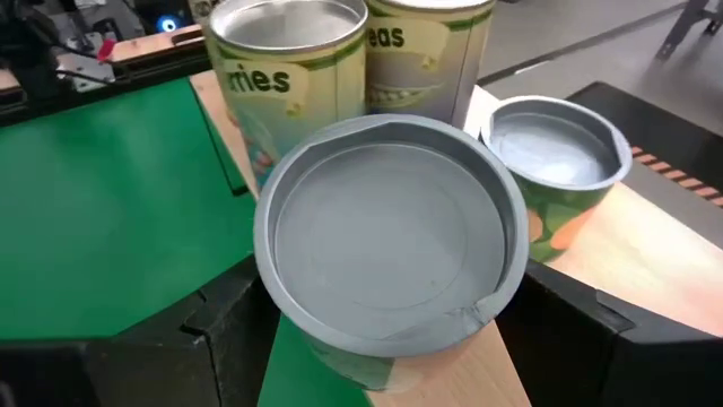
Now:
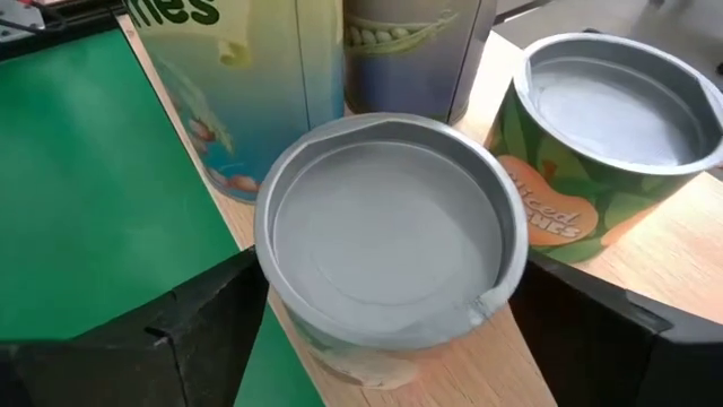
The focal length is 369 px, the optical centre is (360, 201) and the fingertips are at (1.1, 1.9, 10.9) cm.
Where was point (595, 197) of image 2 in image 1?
[536, 207]
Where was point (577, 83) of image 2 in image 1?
[528, 130]
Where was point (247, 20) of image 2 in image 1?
[306, 89]
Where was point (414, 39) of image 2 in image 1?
[414, 98]
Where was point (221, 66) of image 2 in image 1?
[286, 116]
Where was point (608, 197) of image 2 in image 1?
[544, 207]
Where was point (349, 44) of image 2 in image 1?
[369, 101]
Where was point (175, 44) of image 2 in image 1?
[258, 103]
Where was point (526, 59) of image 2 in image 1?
[491, 114]
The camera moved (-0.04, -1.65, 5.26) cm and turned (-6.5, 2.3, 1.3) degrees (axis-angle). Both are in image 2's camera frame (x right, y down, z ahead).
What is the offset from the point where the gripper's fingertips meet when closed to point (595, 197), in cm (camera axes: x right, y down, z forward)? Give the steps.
Match in image 1: (536, 207)
Lens distortion: small
With the camera's turn undone = (536, 207) rotated by (6.5, -2.3, -1.3) degrees = (519, 162)
Parallax in x = 519 - 595 = -76 px
Pixels from centre = 519 - 360 = 159 px
Depth = (focal length × move right - pixels from centre × move ahead) / parallax = (369 × (-0.04) - 159 × 5.26) / (-76) = (-14.76 - 836.34) / (-76) = -851.1 / (-76) = 11.2 cm
Right of the camera = (x - centre x) × depth / focal length = (595 - 360) × 11.2 / 369 = 7.1 cm
Down from the camera = (y - centre y) × depth / focal length = (197 - 201) × 11.2 / 369 = -0.1 cm
From the fingertips = (right, down, depth) - fingertips = (7.1, -0.1, 11.2) - (1.1, 1.9, 10.9) = (6.0, -2.0, 0.3) cm
Is that point where the fingertips would close? no
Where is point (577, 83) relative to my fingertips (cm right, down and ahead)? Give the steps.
Match in image 1: (528, 130)
Lens distortion: small
With the camera's turn undone = (528, 130) rotated by (6.5, -2.3, -1.3) degrees = (513, 83)
Parallax in x = 513 - 577 = -64 px
Pixels from centre = 513 - 360 = 153 px
Depth = (focal length × move right - pixels from centre × move ahead) / parallax = (369 × (-0.04) - 153 × 5.26) / (-64) = (-14.76 - 804.78) / (-64) = -819.54 / (-64) = 12.8 cm
Right of the camera = (x - centre x) × depth / focal length = (577 - 360) × 12.8 / 369 = 7.5 cm
Down from the camera = (y - centre y) × depth / focal length = (83 - 201) × 12.8 / 369 = -4.1 cm
From the fingertips = (right, down, depth) - fingertips = (7.5, -4.1, 12.8) - (1.1, 1.9, 10.9) = (6.4, -6.0, 1.9) cm
Is that point where the fingertips would close? no
